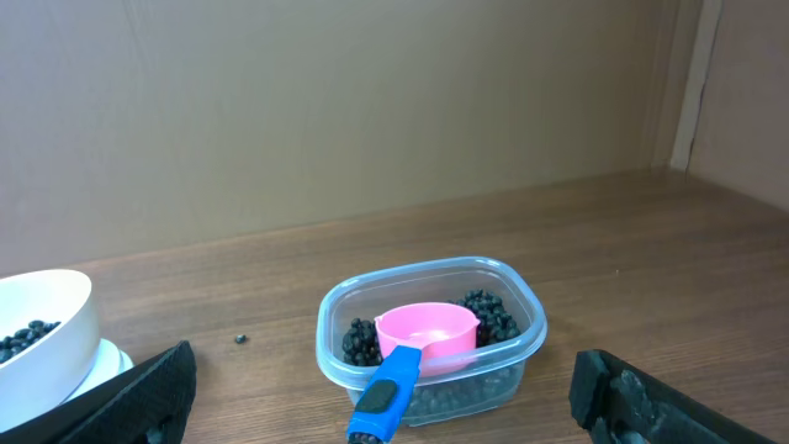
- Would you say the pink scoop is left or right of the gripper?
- right
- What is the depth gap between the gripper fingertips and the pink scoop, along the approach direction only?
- 6.7 inches
